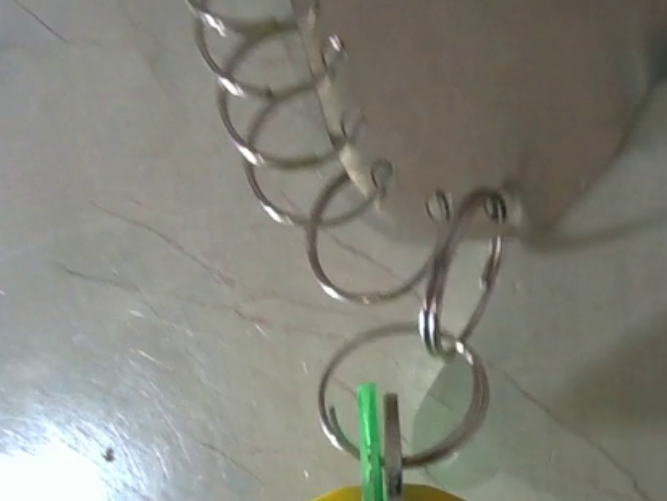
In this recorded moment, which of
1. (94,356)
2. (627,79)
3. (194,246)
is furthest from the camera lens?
(94,356)

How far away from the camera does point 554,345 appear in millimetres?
90

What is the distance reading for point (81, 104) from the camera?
0.13m

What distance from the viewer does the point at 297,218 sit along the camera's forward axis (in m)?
0.11

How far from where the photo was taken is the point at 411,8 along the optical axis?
90 mm

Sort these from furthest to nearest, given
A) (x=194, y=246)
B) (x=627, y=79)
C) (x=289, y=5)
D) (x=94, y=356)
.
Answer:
(x=94, y=356)
(x=194, y=246)
(x=289, y=5)
(x=627, y=79)

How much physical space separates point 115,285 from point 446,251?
0.256ft

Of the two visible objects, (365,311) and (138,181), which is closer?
(365,311)

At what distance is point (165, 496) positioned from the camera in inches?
5.87

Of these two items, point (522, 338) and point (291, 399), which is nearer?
point (522, 338)

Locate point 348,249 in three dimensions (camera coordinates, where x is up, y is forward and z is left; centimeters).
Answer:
(0.0, 10.5, -0.3)

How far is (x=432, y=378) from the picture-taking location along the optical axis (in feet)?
0.34

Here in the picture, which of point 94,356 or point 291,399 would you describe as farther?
point 94,356

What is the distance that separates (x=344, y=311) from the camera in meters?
0.11

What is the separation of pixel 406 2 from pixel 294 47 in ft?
0.07

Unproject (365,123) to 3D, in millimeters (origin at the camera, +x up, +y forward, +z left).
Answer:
(19, 98, -5)

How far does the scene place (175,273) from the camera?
0.13m

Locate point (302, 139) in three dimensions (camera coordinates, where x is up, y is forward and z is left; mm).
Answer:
(18, 105, 5)

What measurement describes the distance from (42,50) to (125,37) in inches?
0.96

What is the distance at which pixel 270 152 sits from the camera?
10.9cm

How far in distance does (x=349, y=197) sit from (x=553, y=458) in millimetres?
52

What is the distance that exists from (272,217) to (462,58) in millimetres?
43

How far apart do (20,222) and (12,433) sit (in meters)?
0.07
